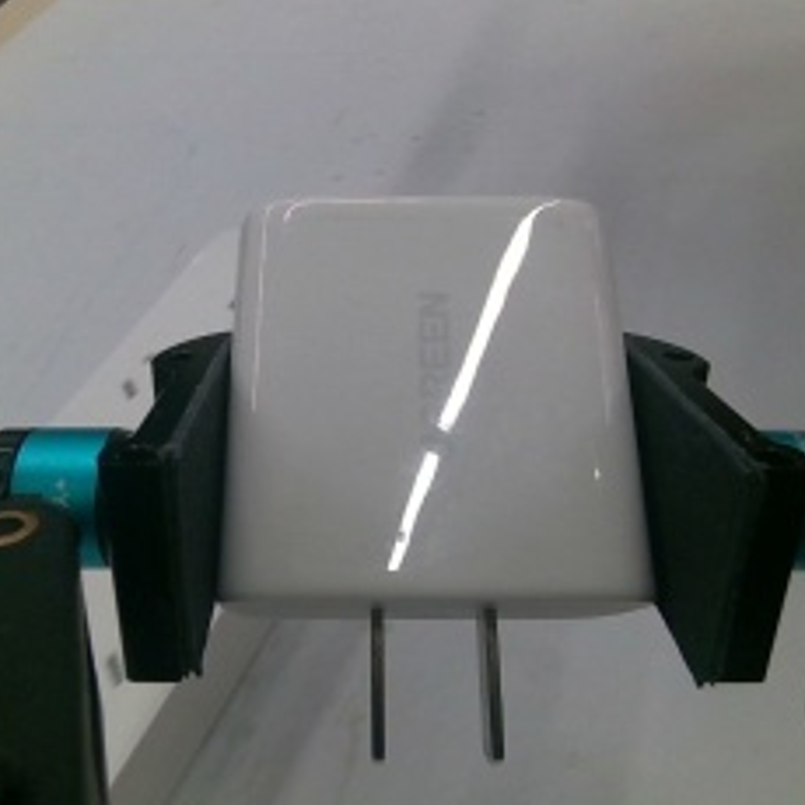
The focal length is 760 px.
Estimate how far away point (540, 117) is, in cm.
34.2
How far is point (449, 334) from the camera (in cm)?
10.1
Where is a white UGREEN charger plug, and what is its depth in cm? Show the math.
Pixel: (432, 491)
Endpoints: (229, 479), (638, 479)
Size in pixels = 638 − 229 = 409 px
Real size ≈ 5.1 cm
Depth = focal length × real size / size in pixels = 760 × 5.1 / 409 = 9.5 cm
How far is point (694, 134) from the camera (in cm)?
31.5
